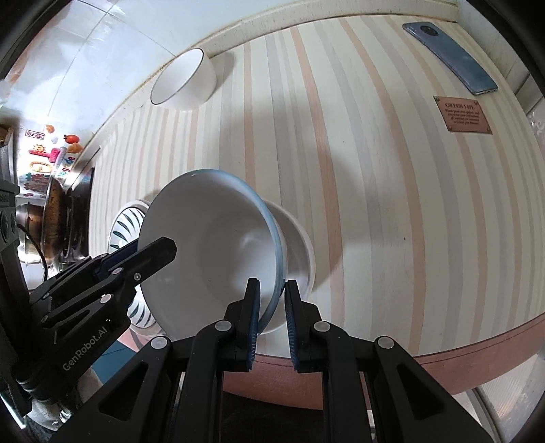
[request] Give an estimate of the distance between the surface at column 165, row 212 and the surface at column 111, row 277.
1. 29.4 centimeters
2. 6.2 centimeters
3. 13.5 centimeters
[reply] 2.
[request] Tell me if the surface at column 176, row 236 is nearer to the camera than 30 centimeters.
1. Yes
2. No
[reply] 1.
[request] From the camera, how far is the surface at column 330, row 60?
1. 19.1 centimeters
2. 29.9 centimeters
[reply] 1.
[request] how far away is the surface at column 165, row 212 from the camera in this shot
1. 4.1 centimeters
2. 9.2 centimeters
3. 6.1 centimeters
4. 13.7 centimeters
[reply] 4.
